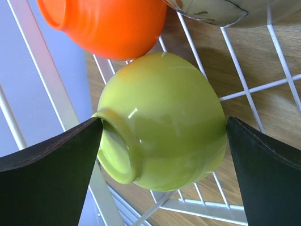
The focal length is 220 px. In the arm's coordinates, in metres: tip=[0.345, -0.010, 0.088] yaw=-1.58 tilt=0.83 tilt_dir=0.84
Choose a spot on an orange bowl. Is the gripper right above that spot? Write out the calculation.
Orange bowl: pixel (98, 4)
Spot straight below the gripper: (163, 122)
Error right in the image ≈ -0.039 m
Error up in the image ≈ 0.075 m
Image right, in the arm's axes = (cos(yaw), sin(yaw)) = (cos(-1.58), sin(-1.58)) = (-0.009, -1.000)
Image up, in the arm's axes = (-sin(yaw), cos(yaw)) = (1.000, -0.009)
Move = error right × image right + error up × image up = -0.039 × (-0.009, -1.000) + 0.075 × (1.000, -0.009) = (0.075, 0.038) m
Target = tip + move = (0.345, -0.010) + (0.075, 0.038) = (0.420, 0.028) m
Length of the move = √(0.075² + 0.038²) = 0.084 m
Lined up (within 0.02 m)? 0.084 ≥ 0.02, so no
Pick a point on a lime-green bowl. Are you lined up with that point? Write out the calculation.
Lime-green bowl: pixel (172, 98)
Spot straight below the gripper: (163, 122)
Error right in the image ≈ 0.008 m
Error up in the image ≈ 0.020 m
Image right, in the arm's axes = (cos(yaw), sin(yaw)) = (cos(-1.58), sin(-1.58)) = (-0.009, -1.000)
Image up, in the arm's axes = (-sin(yaw), cos(yaw)) = (1.000, -0.009)
Move = error right × image right + error up × image up = 0.008 × (-0.009, -1.000) + 0.020 × (1.000, -0.009) = (0.020, -0.008) m
Target = tip + move = (0.345, -0.010) + (0.020, -0.008) = (0.365, -0.018) m
Length of the move = √(0.020² + (-0.008)²) = 0.022 m
Lined up (within 0.02 m)? 0.022 ≥ 0.02, so no
